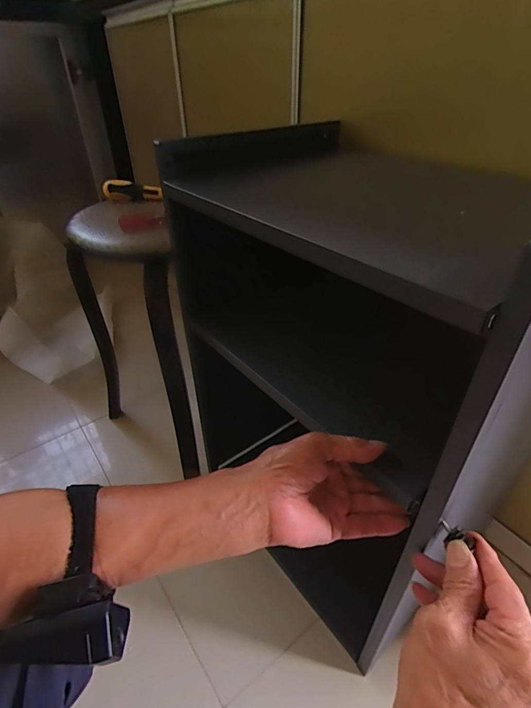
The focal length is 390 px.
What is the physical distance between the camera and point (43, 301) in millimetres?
1165

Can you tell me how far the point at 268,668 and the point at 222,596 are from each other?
10.9 cm

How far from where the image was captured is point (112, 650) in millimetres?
229

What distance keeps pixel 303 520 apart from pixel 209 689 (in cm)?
36.9

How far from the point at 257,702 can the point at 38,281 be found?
131.2cm

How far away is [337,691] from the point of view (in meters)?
0.495

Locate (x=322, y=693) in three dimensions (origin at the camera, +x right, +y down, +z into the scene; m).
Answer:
(0.073, 0.434, 0.494)

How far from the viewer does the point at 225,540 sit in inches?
11.19

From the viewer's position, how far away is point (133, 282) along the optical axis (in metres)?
1.173

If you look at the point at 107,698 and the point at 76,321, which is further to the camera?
the point at 76,321

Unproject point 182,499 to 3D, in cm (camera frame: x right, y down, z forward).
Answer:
(-6.2, 11.0, 29.1)

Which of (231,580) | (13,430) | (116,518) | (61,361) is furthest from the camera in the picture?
(61,361)

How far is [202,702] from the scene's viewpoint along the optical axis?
0.483 metres

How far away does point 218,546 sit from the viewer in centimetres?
28.4

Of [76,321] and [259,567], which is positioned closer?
[259,567]

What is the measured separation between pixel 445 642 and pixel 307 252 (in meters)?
0.260

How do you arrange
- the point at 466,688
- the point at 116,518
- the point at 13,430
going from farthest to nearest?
the point at 13,430 > the point at 116,518 > the point at 466,688

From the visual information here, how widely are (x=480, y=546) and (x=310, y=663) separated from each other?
0.384 meters

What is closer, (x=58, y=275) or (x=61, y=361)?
(x=61, y=361)

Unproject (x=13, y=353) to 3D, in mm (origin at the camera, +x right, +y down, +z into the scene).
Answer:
(-689, -1, 1059)

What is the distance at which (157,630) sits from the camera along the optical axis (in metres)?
0.532

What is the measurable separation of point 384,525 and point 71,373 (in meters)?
0.884

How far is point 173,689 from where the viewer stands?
489 millimetres
